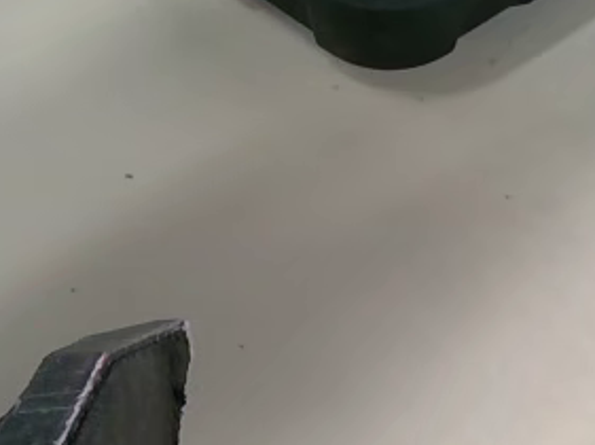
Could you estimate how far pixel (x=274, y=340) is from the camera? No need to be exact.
Approximately 20 centimetres
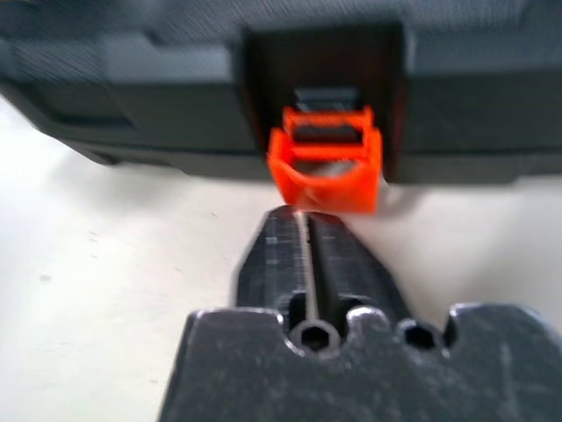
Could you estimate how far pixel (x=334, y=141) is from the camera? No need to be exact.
Approximately 9 centimetres
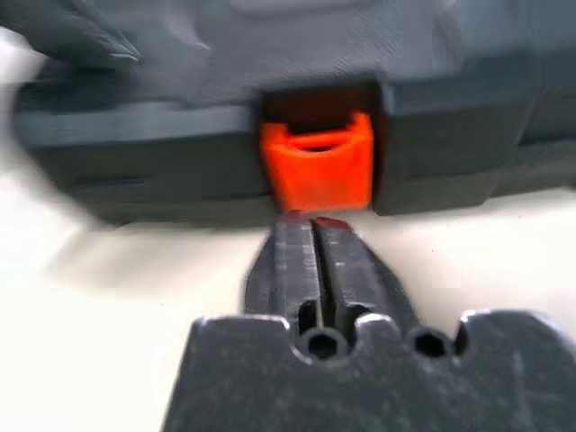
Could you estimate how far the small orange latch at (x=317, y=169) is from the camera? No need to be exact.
Approximately 10 centimetres
